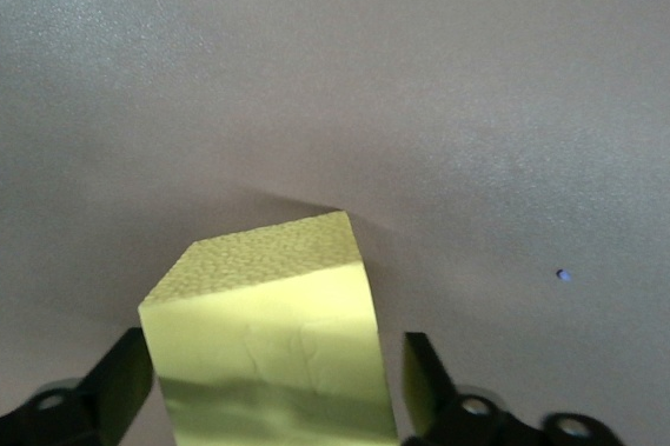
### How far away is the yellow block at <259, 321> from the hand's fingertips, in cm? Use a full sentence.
The distance from the fingertips to the yellow block at <259, 321> is 5.5 cm.

